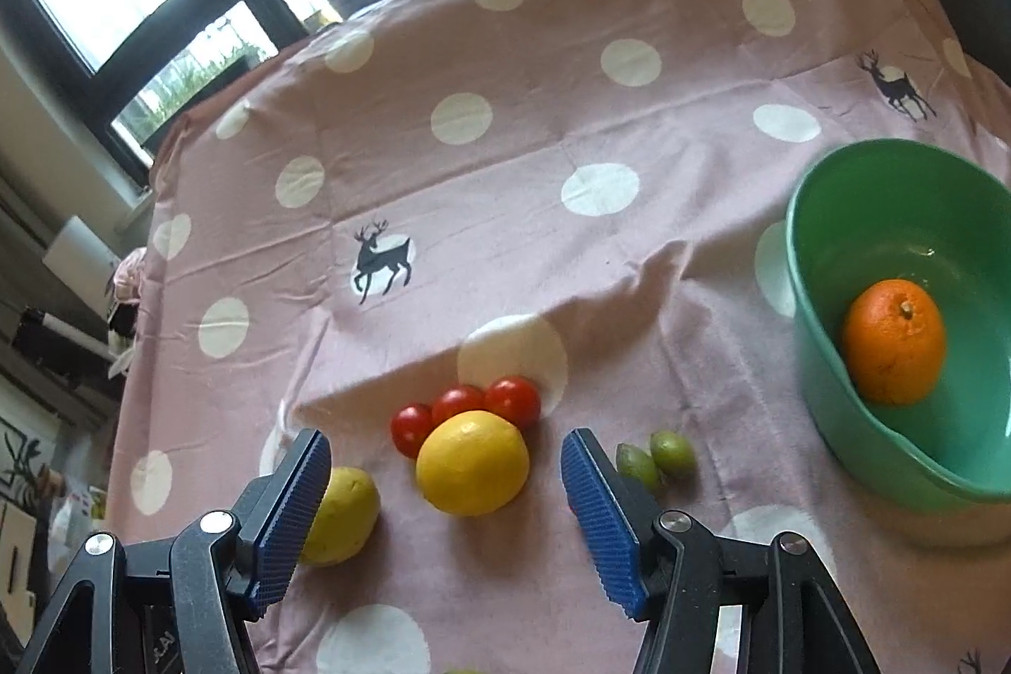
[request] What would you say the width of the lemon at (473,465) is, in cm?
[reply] 5.2 cm.
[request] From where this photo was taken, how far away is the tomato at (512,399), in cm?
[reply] 21.9 cm.
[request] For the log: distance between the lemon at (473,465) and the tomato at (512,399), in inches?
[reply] 1.8 in.
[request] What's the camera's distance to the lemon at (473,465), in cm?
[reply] 18.6 cm.
